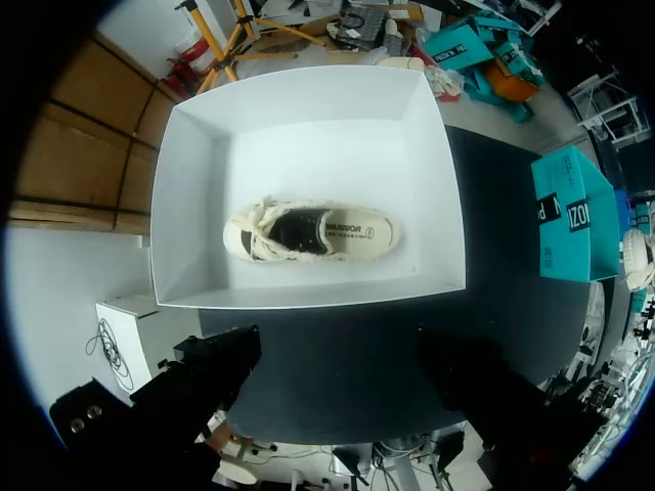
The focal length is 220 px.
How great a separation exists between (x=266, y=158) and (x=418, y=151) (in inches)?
9.94

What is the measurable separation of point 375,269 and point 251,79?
0.342m

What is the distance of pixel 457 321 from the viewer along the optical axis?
343mm

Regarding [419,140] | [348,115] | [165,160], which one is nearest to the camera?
[165,160]

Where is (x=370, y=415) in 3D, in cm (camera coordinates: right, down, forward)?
(7.2, 33.3, 34.3)

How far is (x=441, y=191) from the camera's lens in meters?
0.238

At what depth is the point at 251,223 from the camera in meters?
0.261

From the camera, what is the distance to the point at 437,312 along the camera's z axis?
34.3 cm

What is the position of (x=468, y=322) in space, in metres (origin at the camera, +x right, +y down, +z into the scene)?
(0.254, 0.136, 0.343)

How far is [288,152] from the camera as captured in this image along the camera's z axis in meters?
0.338

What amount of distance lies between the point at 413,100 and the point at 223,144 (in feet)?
1.141

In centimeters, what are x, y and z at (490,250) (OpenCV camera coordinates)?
(30.2, -0.4, 34.3)

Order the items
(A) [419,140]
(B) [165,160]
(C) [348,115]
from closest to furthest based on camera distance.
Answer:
1. (B) [165,160]
2. (A) [419,140]
3. (C) [348,115]

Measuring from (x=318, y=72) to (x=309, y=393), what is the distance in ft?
1.707

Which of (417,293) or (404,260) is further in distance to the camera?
(404,260)

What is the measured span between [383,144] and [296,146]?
0.498 ft

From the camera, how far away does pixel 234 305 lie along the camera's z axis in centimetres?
21.5

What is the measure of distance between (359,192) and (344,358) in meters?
0.281

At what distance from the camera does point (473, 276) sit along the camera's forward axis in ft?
1.126

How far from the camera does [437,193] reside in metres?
0.250

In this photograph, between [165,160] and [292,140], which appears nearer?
[165,160]

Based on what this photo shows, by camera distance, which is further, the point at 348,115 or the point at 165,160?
the point at 348,115

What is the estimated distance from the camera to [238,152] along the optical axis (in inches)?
13.32
